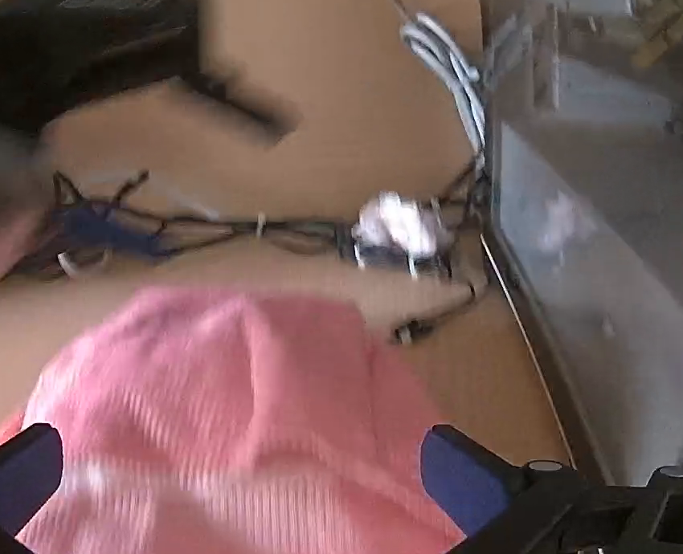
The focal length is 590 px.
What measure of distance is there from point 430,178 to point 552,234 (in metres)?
0.211

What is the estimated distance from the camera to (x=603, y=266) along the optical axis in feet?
0.825

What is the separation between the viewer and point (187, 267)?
50.2cm

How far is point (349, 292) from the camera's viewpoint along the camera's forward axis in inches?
18.05

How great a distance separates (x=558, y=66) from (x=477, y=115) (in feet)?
0.617

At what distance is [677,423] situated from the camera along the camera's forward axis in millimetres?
171

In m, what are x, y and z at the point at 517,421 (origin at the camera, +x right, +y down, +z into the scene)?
(0.100, 0.080, 0.325)

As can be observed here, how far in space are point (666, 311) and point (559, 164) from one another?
141 millimetres

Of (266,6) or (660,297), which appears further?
(266,6)

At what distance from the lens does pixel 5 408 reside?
338 mm

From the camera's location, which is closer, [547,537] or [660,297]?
[547,537]

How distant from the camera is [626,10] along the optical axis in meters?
0.201

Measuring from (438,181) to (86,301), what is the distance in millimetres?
317

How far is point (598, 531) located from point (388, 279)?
1.293ft

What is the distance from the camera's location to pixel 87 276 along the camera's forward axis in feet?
1.631

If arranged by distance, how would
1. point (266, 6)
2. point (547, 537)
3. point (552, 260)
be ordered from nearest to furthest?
point (547, 537) < point (552, 260) < point (266, 6)

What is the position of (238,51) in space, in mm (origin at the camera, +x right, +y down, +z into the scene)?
(-83, -191, 483)

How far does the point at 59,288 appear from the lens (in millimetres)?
484

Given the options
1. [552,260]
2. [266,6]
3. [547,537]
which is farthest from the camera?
[266,6]

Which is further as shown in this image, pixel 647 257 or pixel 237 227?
pixel 237 227

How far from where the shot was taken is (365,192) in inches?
21.09

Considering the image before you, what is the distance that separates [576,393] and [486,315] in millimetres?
133

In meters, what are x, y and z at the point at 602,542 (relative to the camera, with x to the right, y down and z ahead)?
(0.042, 0.040, 0.081)
